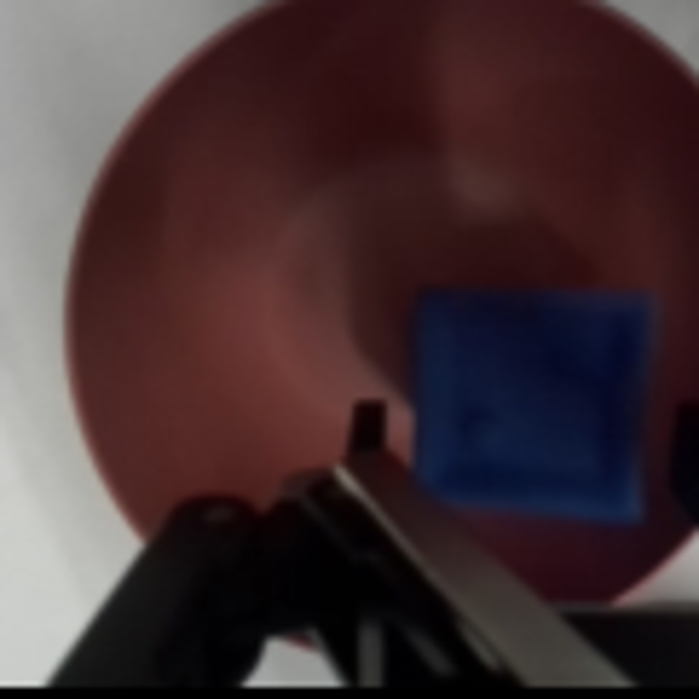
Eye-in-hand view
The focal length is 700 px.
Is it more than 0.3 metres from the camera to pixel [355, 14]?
no
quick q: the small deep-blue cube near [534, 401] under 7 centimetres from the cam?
no
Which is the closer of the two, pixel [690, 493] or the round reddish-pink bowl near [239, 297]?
It's pixel [690, 493].
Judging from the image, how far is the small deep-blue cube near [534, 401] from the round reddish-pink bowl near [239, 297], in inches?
They're about 3.7 inches apart.
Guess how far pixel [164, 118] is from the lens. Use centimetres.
The depth is 16.0 centimetres.
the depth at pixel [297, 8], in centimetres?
Close to 15.0 centimetres.
